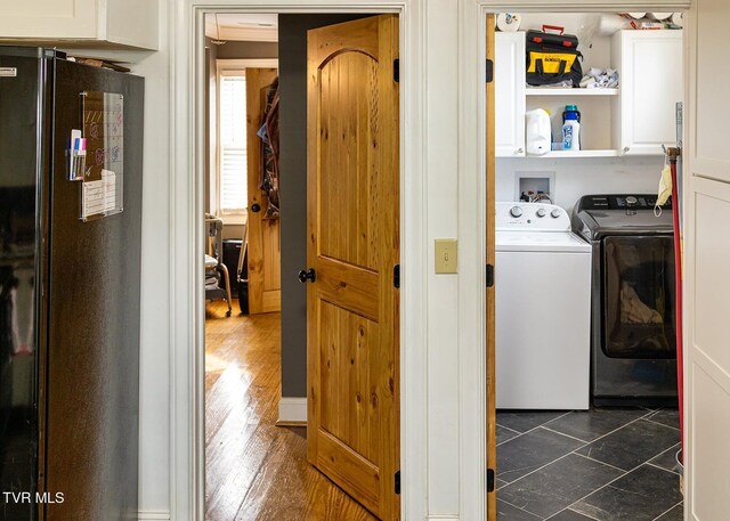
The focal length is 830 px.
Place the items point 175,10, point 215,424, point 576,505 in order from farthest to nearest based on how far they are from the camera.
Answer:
point 215,424 > point 576,505 > point 175,10

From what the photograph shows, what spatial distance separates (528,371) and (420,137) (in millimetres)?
2074

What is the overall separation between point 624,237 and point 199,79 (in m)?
2.62

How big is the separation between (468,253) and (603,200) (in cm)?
241

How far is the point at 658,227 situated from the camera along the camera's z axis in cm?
452

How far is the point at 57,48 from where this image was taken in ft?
8.86

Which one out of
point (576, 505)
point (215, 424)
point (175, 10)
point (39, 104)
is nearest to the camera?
point (39, 104)

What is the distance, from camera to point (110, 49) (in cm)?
277

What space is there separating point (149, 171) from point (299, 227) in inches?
61.4

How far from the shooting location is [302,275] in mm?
3703

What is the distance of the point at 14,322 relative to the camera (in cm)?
219

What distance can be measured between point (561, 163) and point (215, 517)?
3.00 meters

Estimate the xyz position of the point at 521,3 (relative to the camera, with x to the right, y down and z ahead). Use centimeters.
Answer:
(52, -86, 276)

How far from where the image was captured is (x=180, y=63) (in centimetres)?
282

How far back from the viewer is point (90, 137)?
7.84ft

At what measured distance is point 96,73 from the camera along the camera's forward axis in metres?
2.43

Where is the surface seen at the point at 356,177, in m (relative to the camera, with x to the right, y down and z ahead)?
(-0.03, -0.33, 3.31)

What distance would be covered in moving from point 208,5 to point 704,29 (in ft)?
5.26

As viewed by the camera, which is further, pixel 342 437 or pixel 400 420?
pixel 342 437

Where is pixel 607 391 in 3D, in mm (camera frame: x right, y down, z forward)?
(1342, 726, 4590)

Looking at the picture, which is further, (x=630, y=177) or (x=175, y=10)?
(x=630, y=177)

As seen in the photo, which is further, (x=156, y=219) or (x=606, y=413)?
(x=606, y=413)

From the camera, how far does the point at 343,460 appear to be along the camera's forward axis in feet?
11.5
